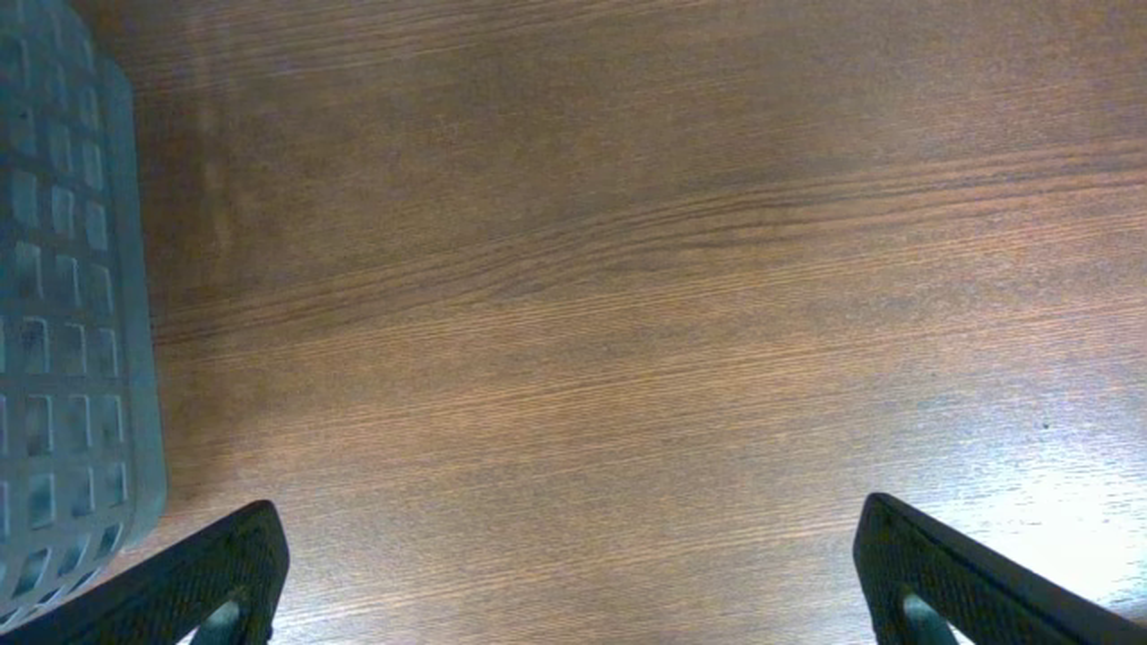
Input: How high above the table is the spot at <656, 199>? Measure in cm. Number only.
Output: 0.0
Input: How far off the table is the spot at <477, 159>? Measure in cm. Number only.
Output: 0.0
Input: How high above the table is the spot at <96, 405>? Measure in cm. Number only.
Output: 5.9
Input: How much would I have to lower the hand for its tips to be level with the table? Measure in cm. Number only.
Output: 25.4
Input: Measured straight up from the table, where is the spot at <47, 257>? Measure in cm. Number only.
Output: 8.5
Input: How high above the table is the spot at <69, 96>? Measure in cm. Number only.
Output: 5.8
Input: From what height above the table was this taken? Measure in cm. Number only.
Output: 35.3
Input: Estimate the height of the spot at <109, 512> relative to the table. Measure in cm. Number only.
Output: 5.6
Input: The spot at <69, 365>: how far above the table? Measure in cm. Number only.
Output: 7.7
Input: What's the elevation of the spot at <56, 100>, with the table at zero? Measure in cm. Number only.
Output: 7.0
